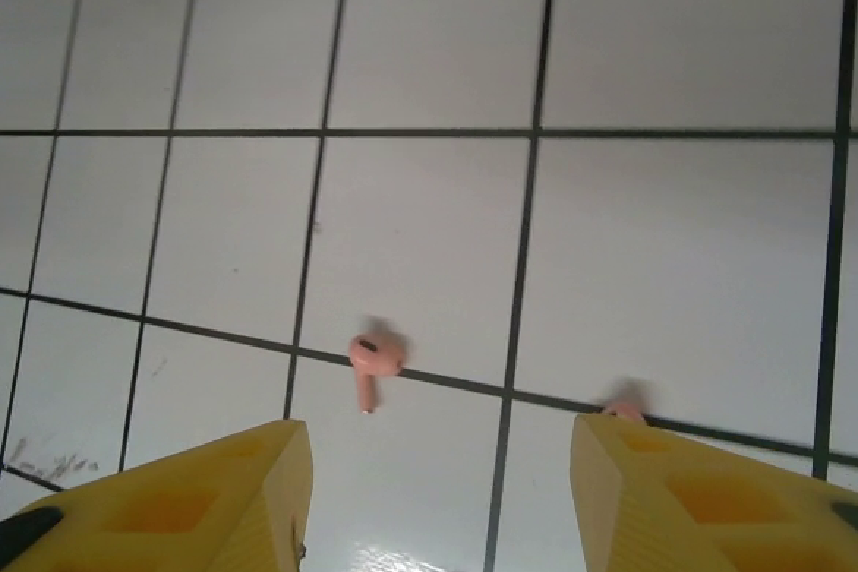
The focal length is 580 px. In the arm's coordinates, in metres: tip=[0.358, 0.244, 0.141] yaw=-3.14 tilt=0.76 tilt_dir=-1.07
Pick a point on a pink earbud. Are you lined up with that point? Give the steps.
Pink earbud: pixel (377, 353)
Where the gripper would land if lowered vertically: (586, 389)
Gap right in the picture ≈ -0.079 m
Gap up in the picture ≈ 0.014 m
Picture right, in the arm's axes = (cos(yaw), sin(yaw)) = (cos(-3.14), sin(-3.14)) = (-1.000, -0.002)
Picture up, in the arm's axes = (-sin(yaw), cos(yaw)) = (0.002, -1.000)
Move = gap right × picture right + gap up × picture up = -0.079 × (-1.000, -0.002) + 0.014 × (0.002, -1.000) = (0.079, -0.014) m
Target = tip + move = (0.358, 0.244) + (0.079, -0.014) = (0.437, 0.230) m
Distance to move = √(0.079² + (-0.014)²) = 0.080 m
Lined up (within 0.02 m)? 0.080 ≥ 0.02, so no
